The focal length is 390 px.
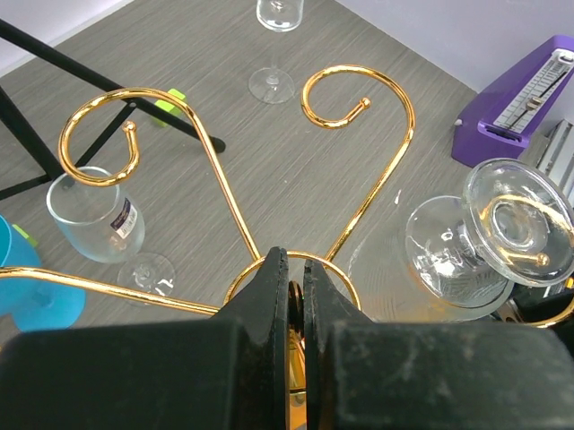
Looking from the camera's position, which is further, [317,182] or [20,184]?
[317,182]

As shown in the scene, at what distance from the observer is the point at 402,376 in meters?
0.032

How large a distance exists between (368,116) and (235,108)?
0.211 metres

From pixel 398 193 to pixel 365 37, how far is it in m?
0.322

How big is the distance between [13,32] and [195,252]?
281 millimetres

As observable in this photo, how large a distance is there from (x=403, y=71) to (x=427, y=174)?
21.1 cm

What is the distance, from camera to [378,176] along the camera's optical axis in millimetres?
573

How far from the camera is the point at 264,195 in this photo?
0.538m

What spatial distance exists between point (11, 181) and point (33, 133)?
0.134 m

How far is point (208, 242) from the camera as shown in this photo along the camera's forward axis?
502 millimetres

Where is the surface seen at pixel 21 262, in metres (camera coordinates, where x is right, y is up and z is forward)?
(-0.218, -0.039, 0.328)

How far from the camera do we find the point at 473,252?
16.1 cm

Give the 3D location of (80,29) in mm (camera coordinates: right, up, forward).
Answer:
(-327, 295, 629)

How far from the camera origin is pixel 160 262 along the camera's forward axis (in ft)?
1.586

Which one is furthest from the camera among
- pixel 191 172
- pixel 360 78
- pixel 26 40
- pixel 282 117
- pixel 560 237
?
pixel 360 78

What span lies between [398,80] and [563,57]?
0.862 feet

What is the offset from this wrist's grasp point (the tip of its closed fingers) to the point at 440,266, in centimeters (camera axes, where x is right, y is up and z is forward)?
(6.4, -0.5, 2.2)

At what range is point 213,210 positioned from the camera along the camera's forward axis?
1.710 ft

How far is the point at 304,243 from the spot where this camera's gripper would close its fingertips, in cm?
36.7

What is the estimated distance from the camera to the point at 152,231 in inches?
19.70

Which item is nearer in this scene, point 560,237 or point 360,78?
point 560,237

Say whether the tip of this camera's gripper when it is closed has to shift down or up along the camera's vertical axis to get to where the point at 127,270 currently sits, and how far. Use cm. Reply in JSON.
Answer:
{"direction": "down", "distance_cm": 4.9}

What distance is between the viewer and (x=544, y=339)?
33 millimetres

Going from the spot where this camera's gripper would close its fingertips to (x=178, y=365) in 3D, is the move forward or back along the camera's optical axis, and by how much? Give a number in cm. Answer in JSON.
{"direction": "back", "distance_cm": 11.5}

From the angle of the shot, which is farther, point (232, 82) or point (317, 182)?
point (232, 82)

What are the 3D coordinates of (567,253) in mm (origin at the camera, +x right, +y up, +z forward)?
(120, -16, 158)

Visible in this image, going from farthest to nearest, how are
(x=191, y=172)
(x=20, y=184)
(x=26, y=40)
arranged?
(x=191, y=172) → (x=20, y=184) → (x=26, y=40)
